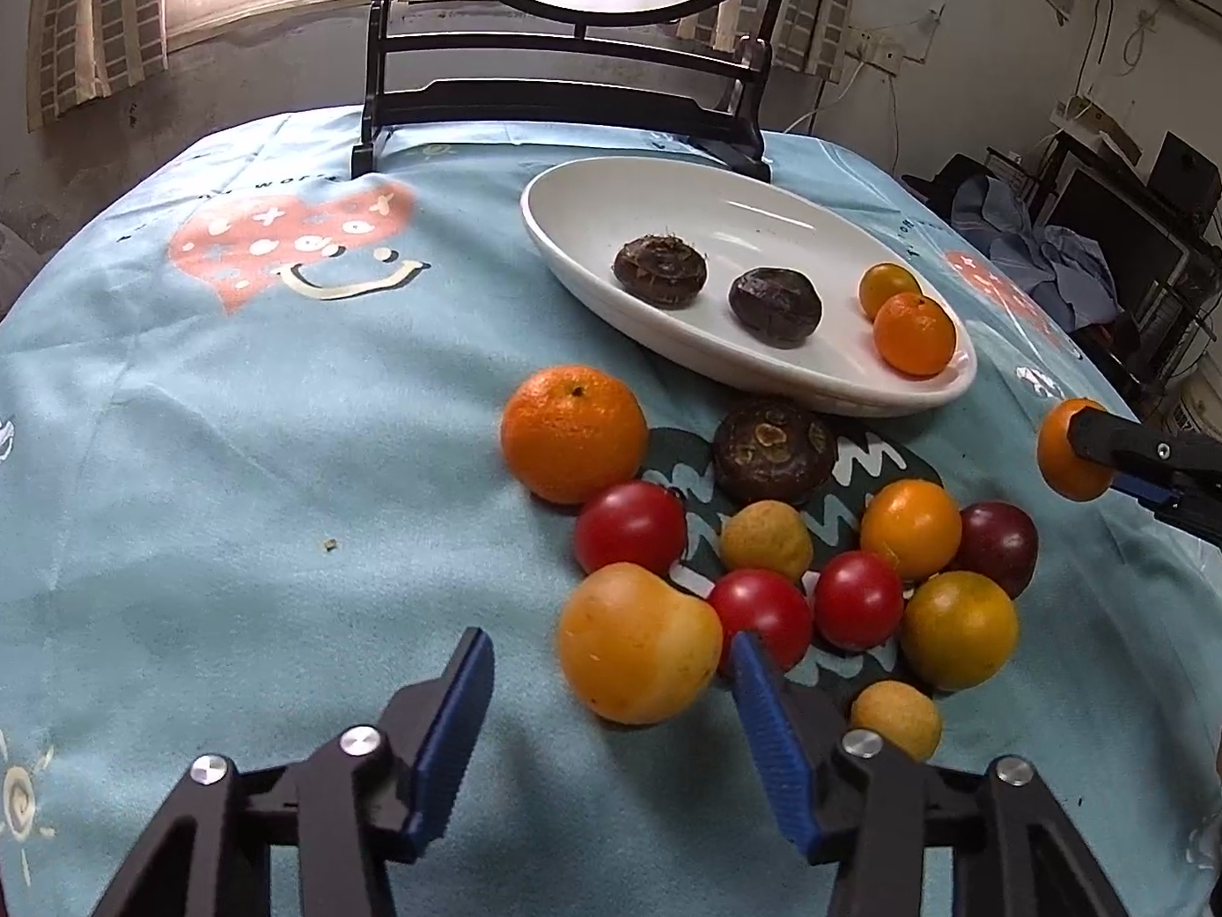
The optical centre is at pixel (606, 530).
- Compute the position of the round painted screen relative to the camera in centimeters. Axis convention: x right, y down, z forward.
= (-4.5, -35.7, 37.5)
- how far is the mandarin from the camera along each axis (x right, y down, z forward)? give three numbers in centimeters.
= (-1.0, -1.8, 15.1)
